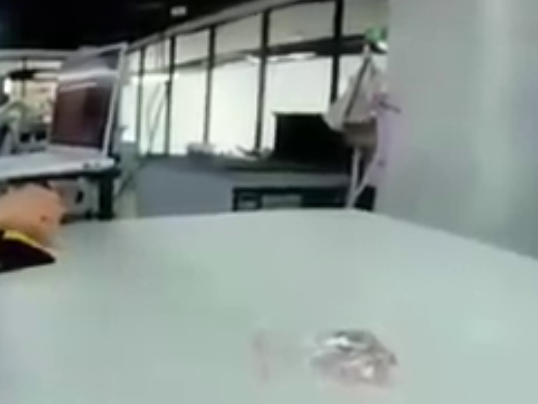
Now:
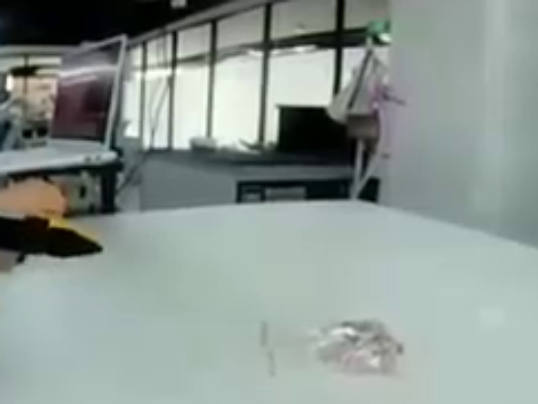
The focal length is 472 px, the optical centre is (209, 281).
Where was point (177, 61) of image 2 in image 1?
[175, 66]
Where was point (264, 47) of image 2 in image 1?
[262, 54]
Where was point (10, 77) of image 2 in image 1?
[8, 80]
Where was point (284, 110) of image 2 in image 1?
[281, 117]
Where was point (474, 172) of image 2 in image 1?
[470, 181]
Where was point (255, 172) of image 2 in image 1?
[252, 179]
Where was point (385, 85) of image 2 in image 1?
[382, 93]
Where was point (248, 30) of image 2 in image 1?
[246, 36]
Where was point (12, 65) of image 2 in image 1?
[10, 69]
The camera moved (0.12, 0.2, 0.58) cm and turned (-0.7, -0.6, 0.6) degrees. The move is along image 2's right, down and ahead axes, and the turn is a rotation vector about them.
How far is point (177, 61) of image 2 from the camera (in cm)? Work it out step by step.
Match in image 1: (175, 66)
Lens distortion: too large to triangulate
Estimated depth: about 519.6 cm
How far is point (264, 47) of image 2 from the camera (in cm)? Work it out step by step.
Match in image 1: (262, 54)
Lens distortion: too large to triangulate
Estimated depth: about 428.9 cm
